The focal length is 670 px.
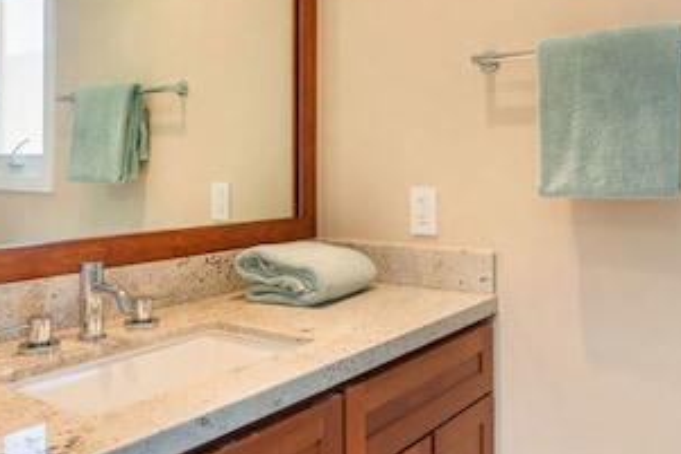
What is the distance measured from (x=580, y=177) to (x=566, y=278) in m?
0.27

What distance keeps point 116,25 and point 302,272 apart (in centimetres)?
68

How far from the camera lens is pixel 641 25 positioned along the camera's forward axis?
1.29 m

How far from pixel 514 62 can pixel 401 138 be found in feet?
1.17

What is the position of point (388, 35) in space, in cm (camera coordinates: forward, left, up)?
(173, -13, 51)

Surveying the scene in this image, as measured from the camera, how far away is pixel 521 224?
1.55m

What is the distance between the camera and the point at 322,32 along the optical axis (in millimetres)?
1858

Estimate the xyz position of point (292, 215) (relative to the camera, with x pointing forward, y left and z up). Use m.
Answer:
(1.88, 0.13, 0.04)

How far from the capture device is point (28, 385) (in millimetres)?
1109

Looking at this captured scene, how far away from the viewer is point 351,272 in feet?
5.18

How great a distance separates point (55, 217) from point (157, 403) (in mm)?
592

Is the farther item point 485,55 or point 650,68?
point 485,55

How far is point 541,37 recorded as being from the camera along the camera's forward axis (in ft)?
4.84

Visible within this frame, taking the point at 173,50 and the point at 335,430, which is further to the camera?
the point at 173,50

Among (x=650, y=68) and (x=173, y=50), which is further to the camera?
(x=173, y=50)

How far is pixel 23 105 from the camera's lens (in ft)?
4.38

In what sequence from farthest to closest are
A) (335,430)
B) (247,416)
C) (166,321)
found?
(166,321)
(335,430)
(247,416)

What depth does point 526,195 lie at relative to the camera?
5.03 feet

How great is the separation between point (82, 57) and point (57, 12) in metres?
0.10

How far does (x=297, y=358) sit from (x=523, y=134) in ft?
2.49

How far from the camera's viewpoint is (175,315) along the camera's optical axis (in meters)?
1.49

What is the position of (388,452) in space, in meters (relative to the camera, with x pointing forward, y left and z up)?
(1.25, -0.09, -0.40)

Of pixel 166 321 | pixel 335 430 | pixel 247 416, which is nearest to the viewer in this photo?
pixel 247 416
